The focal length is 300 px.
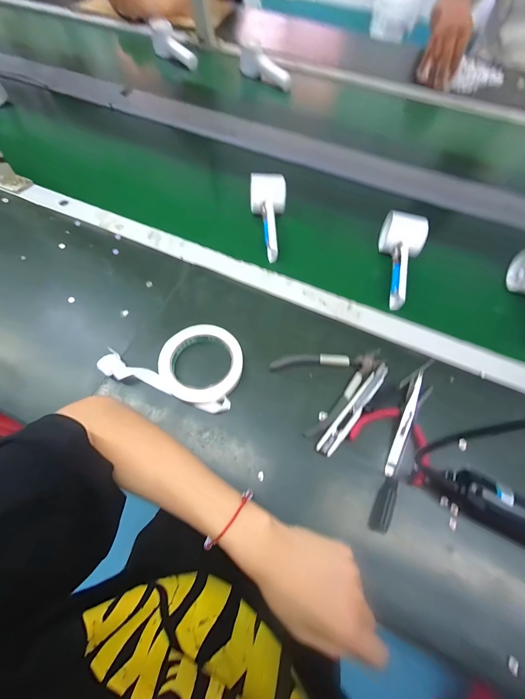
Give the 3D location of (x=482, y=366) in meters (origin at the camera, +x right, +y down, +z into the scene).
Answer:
(0.292, 0.022, 0.391)

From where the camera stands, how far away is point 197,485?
287 millimetres

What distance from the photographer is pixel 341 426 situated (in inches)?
13.94

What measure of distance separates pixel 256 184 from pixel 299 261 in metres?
0.534

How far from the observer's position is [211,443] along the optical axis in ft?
1.142

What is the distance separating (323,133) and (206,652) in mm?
1095

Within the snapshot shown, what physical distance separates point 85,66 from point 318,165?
1338 millimetres

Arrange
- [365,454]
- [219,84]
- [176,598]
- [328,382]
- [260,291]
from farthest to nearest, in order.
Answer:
[219,84], [260,291], [328,382], [365,454], [176,598]

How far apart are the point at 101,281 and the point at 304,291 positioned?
12.05 inches

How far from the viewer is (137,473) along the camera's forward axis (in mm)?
275

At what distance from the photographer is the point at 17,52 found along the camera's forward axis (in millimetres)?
1118

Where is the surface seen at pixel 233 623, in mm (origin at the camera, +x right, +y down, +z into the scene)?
(-30, 280, 302)

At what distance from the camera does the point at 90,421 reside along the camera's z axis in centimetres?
27.9

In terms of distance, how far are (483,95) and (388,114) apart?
0.253m

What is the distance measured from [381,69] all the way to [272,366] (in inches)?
61.45

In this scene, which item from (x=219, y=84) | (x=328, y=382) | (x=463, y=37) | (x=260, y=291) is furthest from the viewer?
(x=219, y=84)

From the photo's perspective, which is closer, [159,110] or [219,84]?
[159,110]

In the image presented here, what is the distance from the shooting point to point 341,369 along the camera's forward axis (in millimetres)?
387

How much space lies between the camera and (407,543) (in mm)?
320

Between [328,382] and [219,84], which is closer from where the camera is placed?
[328,382]

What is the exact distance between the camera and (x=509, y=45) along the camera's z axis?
2.751 feet

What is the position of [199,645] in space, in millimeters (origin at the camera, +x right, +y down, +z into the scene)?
(-56, 262, 261)
